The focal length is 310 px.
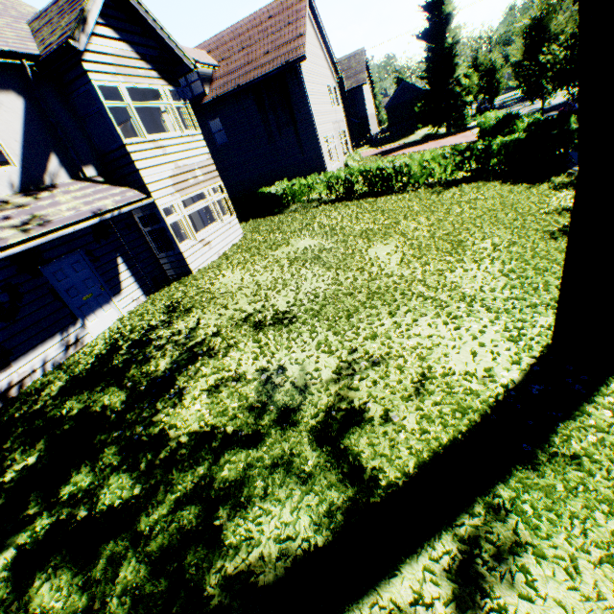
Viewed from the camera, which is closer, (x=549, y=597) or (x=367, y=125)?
(x=549, y=597)

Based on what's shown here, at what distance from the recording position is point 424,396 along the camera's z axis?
438 cm

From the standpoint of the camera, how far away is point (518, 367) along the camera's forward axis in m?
4.58

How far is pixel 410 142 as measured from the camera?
3569 centimetres

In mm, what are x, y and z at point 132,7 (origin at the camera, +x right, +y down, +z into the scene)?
(-5379, -9262, 9484)

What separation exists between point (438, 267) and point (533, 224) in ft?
11.8

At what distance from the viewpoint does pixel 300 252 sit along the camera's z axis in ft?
35.8

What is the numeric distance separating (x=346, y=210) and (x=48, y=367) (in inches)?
492

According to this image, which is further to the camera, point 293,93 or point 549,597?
point 293,93

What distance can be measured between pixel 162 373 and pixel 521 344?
263 inches

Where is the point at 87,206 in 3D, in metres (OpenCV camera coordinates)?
(-5.77, -2.64, 8.08)

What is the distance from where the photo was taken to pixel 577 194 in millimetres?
3658

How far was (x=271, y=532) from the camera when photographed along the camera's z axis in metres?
3.26

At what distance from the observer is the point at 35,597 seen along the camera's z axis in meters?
3.17

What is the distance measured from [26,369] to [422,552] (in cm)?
893

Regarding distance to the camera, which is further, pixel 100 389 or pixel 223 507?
pixel 100 389

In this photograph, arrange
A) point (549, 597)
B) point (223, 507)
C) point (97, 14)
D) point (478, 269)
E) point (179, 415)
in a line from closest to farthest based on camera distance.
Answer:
1. point (549, 597)
2. point (223, 507)
3. point (179, 415)
4. point (478, 269)
5. point (97, 14)

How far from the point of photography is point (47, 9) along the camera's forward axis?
9.57m

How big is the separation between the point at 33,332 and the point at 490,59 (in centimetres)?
4556

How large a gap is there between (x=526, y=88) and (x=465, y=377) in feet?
83.4

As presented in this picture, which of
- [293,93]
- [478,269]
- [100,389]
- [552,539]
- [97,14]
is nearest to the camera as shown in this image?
[552,539]

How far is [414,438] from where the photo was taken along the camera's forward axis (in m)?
3.87

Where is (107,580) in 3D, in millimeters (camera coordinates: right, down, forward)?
(-2039, 2806, 3145)
